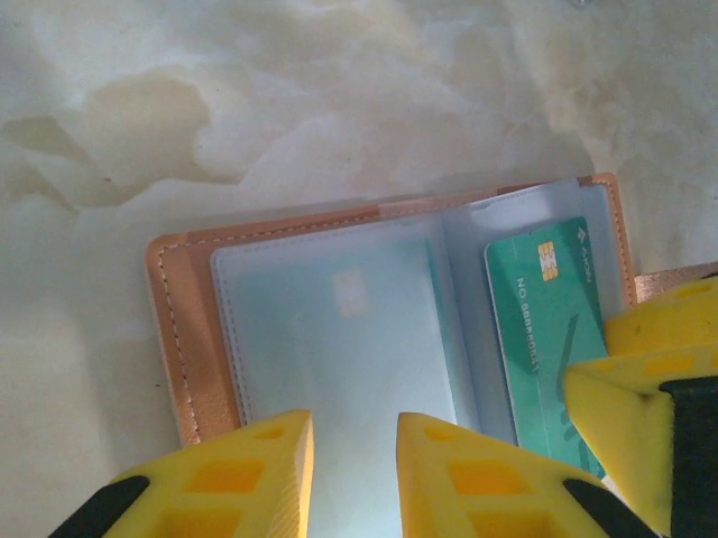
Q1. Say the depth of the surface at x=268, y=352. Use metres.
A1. 0.099 metres from the camera.

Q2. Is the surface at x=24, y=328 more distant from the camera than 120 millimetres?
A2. No

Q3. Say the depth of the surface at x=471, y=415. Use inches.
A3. It's about 4.8 inches away.

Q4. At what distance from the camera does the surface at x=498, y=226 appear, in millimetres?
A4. Estimated at 127 millimetres.

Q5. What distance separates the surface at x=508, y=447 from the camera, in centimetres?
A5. Around 7.3 centimetres.

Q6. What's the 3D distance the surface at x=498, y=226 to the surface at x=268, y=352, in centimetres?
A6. They're about 7.4 centimetres apart.

